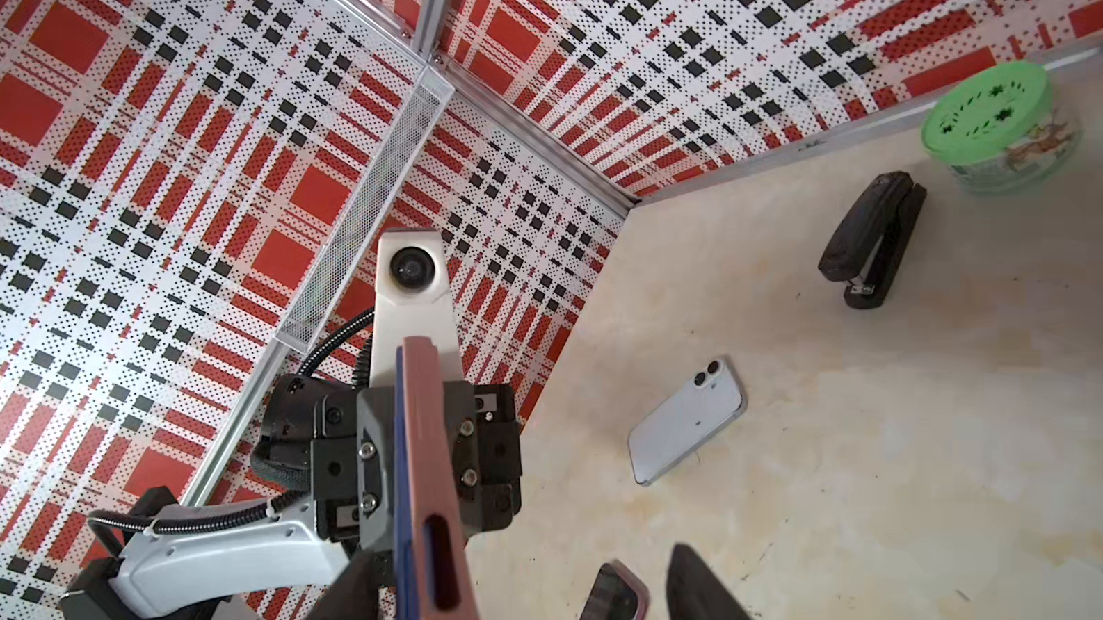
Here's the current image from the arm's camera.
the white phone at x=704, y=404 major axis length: 14.5cm
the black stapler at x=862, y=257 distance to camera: 36.2cm
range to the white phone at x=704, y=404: 47.3cm
